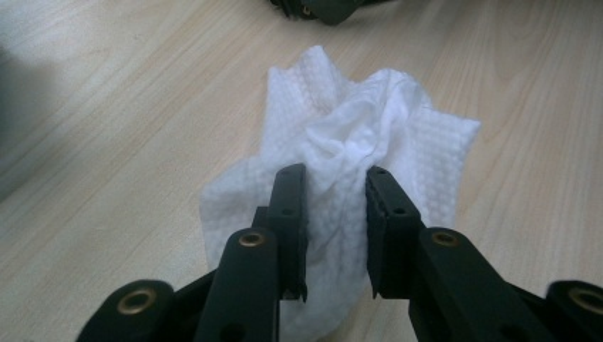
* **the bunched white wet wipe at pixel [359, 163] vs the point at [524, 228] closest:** The bunched white wet wipe at pixel [359, 163].
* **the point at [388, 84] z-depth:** 12.4 cm.
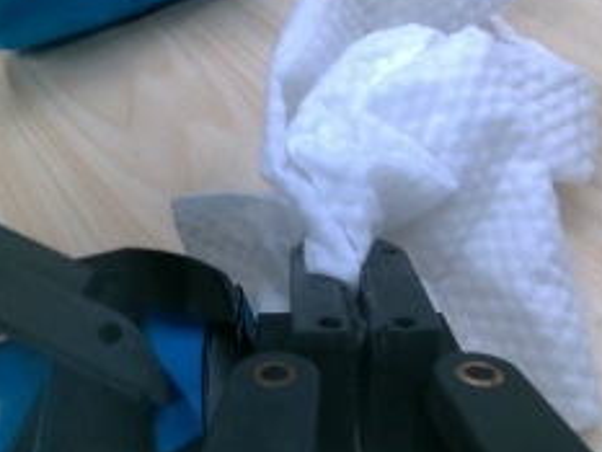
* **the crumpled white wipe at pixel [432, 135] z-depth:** 9.5 cm.
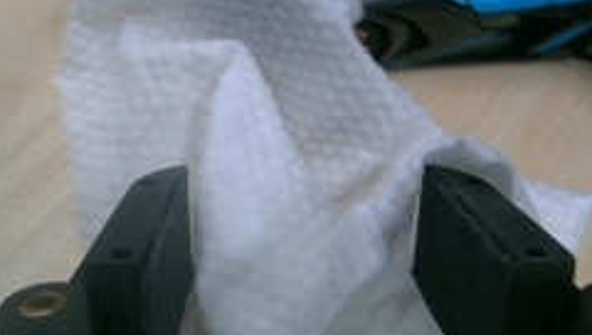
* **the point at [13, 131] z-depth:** 11.5 cm.
